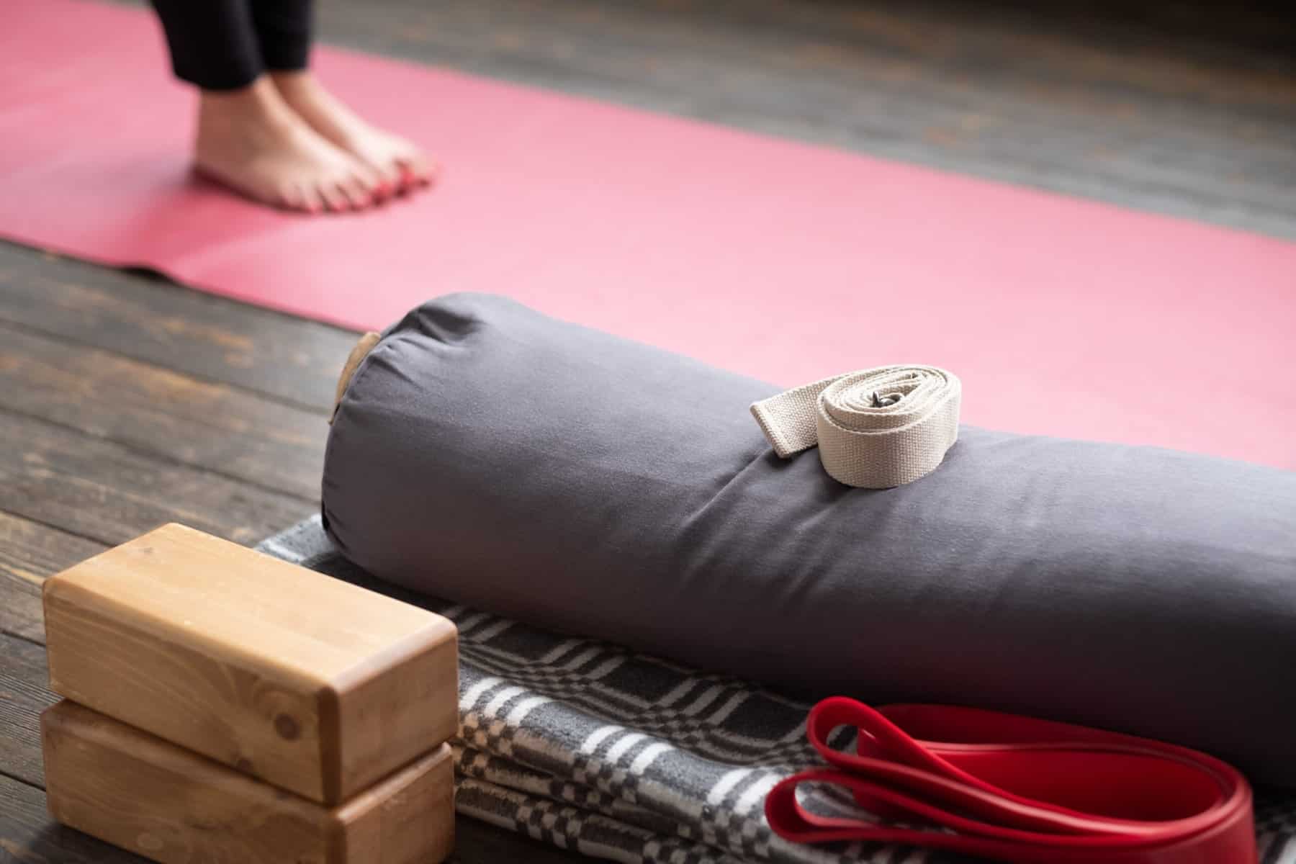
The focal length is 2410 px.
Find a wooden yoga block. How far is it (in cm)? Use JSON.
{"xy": [254, 661], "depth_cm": 121.3}
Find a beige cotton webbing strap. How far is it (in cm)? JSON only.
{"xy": [868, 423], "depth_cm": 131.5}
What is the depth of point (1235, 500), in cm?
129.6
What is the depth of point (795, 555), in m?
1.320
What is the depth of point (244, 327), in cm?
187.0
